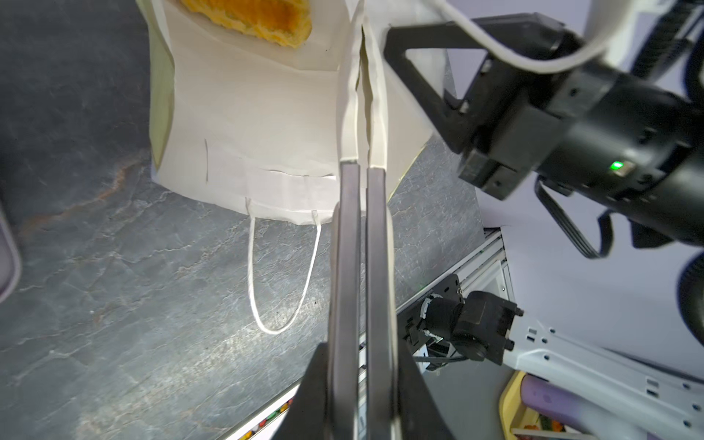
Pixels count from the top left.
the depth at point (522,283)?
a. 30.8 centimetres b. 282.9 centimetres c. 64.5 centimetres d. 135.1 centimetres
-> c
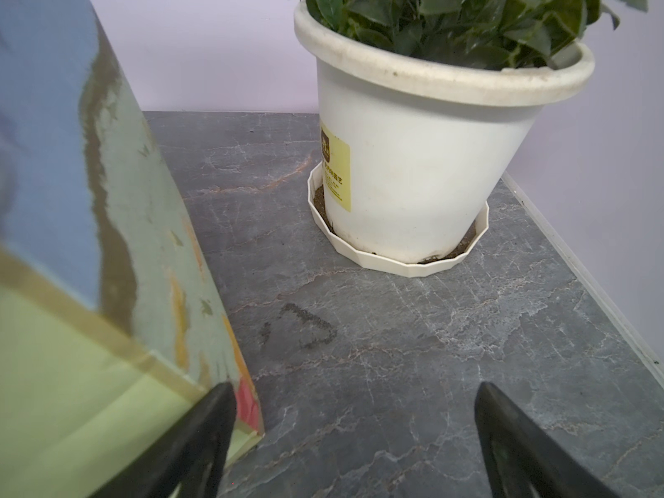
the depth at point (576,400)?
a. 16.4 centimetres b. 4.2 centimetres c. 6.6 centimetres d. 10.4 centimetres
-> a
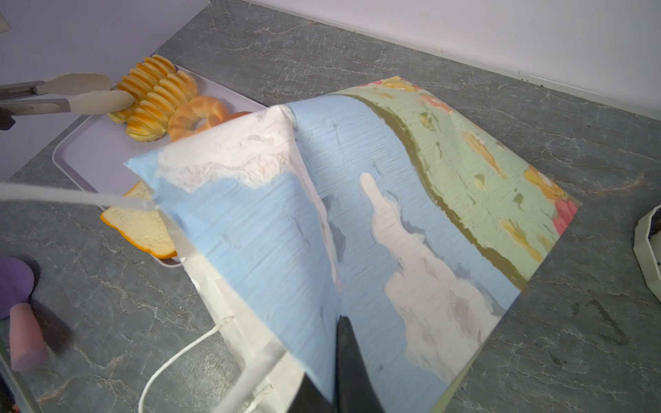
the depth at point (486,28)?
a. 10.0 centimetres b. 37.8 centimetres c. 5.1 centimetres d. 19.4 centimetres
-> b
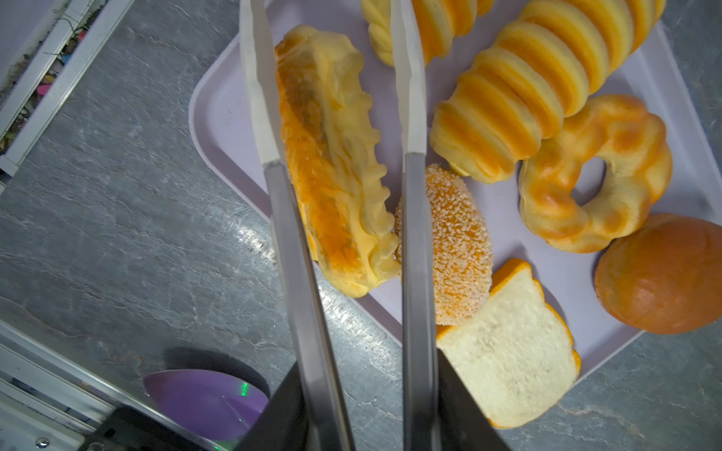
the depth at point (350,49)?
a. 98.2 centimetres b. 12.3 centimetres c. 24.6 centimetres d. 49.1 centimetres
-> b
